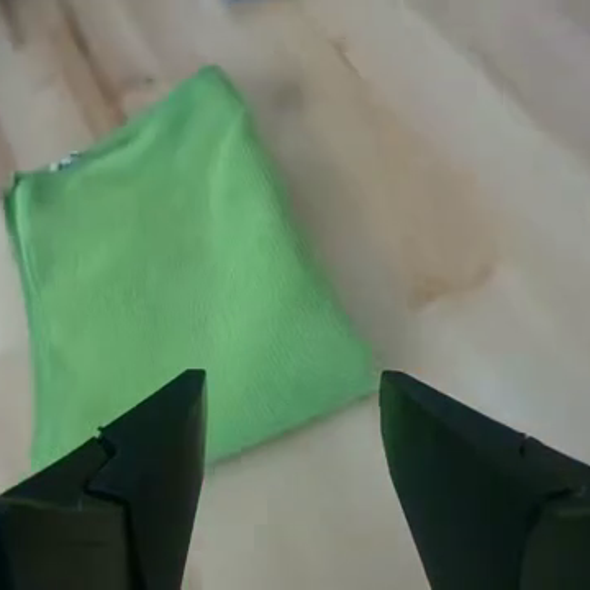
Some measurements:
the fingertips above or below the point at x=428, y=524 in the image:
above
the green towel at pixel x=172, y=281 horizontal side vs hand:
left
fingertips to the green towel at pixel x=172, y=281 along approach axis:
16 centimetres
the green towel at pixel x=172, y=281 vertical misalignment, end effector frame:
down by 3 centimetres
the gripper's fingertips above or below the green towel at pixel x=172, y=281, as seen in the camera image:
below
